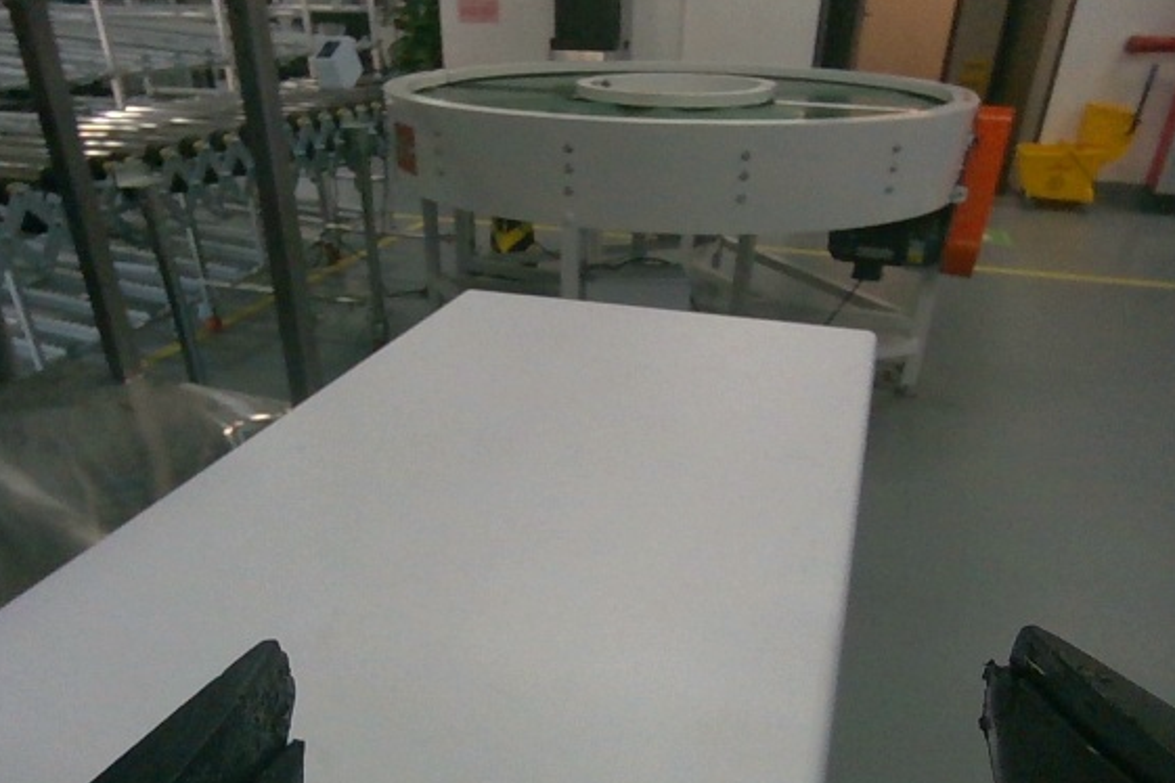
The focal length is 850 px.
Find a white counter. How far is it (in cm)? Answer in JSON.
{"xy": [558, 545], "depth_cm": 58.3}
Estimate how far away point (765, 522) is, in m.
0.607
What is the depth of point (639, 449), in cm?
70.2
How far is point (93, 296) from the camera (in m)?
1.364
